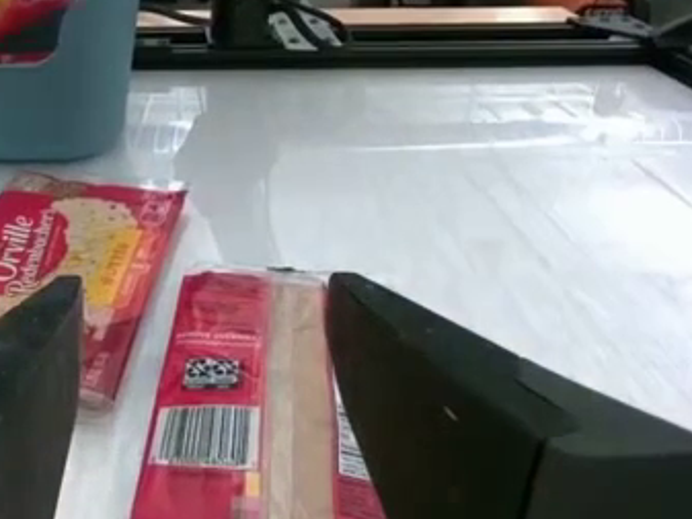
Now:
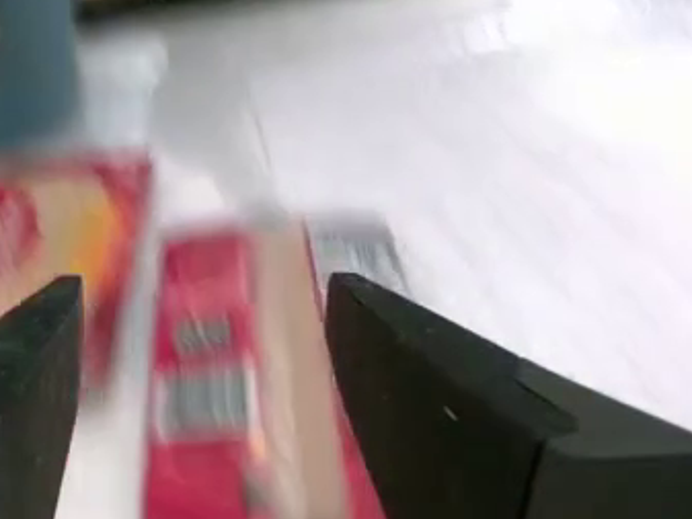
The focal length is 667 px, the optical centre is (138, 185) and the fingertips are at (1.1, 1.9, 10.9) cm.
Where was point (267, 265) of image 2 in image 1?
[281, 311]
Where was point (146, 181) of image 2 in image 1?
[177, 213]
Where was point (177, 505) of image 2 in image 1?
out of view
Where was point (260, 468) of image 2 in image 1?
[252, 510]
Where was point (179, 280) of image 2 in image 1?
[193, 312]
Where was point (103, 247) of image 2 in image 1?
[125, 271]
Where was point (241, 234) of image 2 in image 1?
[260, 278]
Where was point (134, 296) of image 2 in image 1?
[148, 325]
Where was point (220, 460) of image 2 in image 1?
[214, 499]
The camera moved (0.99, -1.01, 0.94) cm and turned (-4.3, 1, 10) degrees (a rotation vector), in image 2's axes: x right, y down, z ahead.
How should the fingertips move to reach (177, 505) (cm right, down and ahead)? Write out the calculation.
Same point in image 1: out of view, so can't triangulate
Depth by eye ≈ 20.4 cm
Right of the camera = (x − centre x) × depth / focal length = (177 − 138) × 20.4 / 667 = 1.2 cm
Down from the camera = (y − centre y) × depth / focal length = (505 − 185) × 20.4 / 667 = 9.8 cm
From the fingertips = (right, down, depth) − fingertips = (1.2, 9.8, 20.4) − (1.1, 1.9, 10.9) = (0.1, 7.9, 9.5) cm
Is that point where the fingertips would close? no
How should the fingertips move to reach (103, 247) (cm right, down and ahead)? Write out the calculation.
Same point in image 1: (125, 271)
Lens distortion: small
Corrected for the turn = (125, 271) rotated by (4.3, -1, -10) degrees = (124, 223)
Shift in y = 223 − 247 = -24 px
Pixels from centre = 223 − 185 = 38 px
Depth = (focal length × move down − pixels from centre × move ahead) / shift = (667 × (-1.01) − 38 × 0.94) / (-24) = (-673.67 − 35.72) / (-24) = -709.39 / (-24) = 29.6 cm
Right of the camera = (x − centre x) × depth / focal length = (103 − 138) × 29.6 / 667 = -1.6 cm
Down from the camera = (y − centre y) × depth / focal length = (247 − 185) × 29.6 / 667 = 2.8 cm
From the fingertips = (right, down, depth) − fingertips = (-1.6, 2.8, 29.6) − (1.1, 1.9, 10.9) = (-2.7, 0.9, 18.7) cm
Is that point where the fingertips would close? no
